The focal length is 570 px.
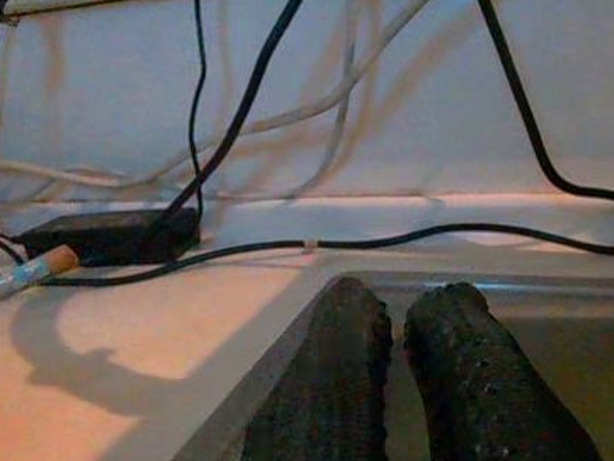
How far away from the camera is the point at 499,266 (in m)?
0.358

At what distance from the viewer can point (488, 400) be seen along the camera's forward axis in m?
0.064

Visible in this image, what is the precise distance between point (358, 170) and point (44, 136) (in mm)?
289

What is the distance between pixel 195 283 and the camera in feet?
1.339

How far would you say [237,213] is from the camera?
0.463 metres

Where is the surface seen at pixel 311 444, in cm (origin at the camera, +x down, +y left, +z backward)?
(2.4, 0.0, -6.1)

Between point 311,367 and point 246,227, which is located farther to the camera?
point 246,227

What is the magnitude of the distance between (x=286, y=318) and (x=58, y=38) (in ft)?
1.035

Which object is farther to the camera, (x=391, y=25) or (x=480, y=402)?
(x=391, y=25)

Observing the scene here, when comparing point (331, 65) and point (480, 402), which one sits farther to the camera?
point (331, 65)

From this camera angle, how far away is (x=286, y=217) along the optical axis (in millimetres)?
449

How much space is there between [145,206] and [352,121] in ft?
0.653

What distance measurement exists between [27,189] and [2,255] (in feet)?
0.216

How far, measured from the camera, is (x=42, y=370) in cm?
31.3

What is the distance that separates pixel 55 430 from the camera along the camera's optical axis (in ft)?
0.841

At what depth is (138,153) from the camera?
0.486 metres

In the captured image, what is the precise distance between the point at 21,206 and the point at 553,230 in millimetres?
470

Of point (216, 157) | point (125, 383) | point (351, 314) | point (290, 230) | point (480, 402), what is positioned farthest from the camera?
point (290, 230)

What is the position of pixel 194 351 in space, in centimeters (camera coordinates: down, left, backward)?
(6.7, 6.3, -31.4)

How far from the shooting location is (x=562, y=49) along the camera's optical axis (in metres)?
0.343

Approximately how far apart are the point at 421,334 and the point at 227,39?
371mm

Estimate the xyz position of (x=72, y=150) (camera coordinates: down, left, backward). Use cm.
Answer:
(-6.9, 20.5, -51.5)

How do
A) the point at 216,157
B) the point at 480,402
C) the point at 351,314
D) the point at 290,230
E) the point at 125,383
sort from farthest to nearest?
1. the point at 290,230
2. the point at 216,157
3. the point at 125,383
4. the point at 351,314
5. the point at 480,402
